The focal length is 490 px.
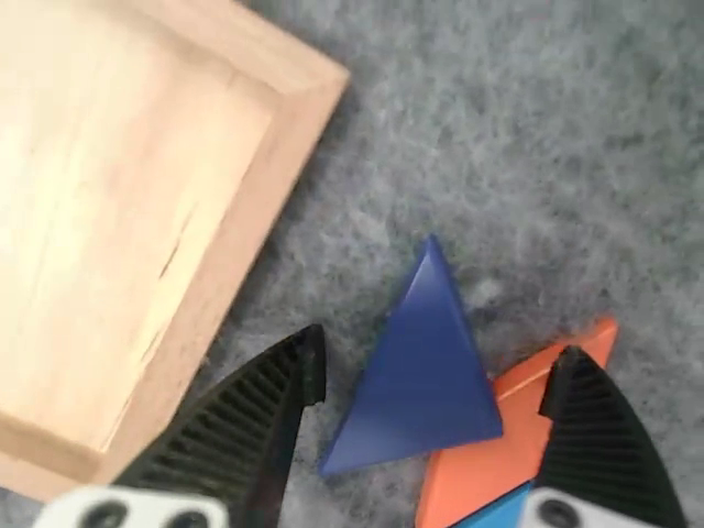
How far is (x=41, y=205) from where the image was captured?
109 millimetres

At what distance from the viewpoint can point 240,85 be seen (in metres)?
0.103

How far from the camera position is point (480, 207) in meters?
0.113

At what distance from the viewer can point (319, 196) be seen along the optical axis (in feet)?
0.364

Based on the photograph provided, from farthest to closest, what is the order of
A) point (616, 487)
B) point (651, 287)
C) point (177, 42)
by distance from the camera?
1. point (651, 287)
2. point (177, 42)
3. point (616, 487)

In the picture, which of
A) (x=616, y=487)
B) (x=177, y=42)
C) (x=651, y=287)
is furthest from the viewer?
(x=651, y=287)

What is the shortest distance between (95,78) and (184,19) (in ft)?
0.078

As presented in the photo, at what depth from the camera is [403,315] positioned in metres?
0.113

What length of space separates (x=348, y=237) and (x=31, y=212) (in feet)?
0.229

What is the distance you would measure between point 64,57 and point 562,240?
0.114 m

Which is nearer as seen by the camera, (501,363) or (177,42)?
(177,42)

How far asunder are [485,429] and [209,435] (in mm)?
64

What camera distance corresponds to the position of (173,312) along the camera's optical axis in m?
0.117

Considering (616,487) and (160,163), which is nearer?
(616,487)

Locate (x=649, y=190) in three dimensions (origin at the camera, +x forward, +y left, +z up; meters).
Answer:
(0.114, -0.066, 0.017)

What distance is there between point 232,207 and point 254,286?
21mm

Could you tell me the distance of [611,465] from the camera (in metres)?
0.082

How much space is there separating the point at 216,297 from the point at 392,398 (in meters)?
0.047

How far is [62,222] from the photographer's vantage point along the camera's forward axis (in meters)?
0.110

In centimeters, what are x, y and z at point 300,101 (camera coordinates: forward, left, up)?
(9.8, 1.2, 3.2)

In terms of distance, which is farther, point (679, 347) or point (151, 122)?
point (679, 347)

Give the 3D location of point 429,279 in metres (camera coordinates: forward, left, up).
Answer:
(0.110, -0.015, -0.003)

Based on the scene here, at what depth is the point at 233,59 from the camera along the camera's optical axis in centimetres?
9.7
